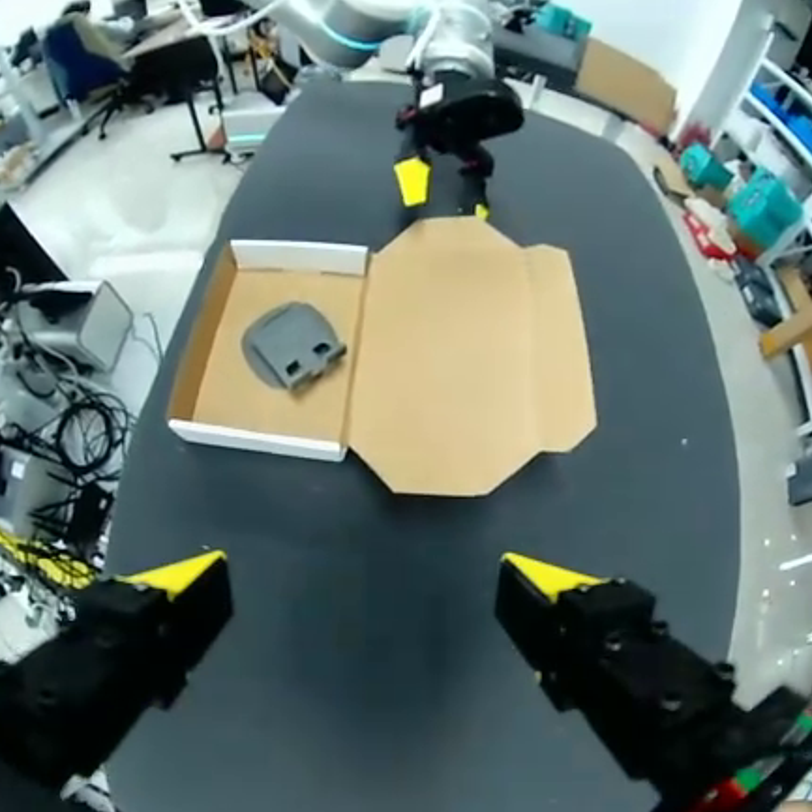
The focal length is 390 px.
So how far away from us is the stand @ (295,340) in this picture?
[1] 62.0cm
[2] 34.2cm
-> [2]
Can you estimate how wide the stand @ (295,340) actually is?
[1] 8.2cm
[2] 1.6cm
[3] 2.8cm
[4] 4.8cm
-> [1]
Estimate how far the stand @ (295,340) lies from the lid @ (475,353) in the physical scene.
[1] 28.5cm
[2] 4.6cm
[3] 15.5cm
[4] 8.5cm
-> [3]
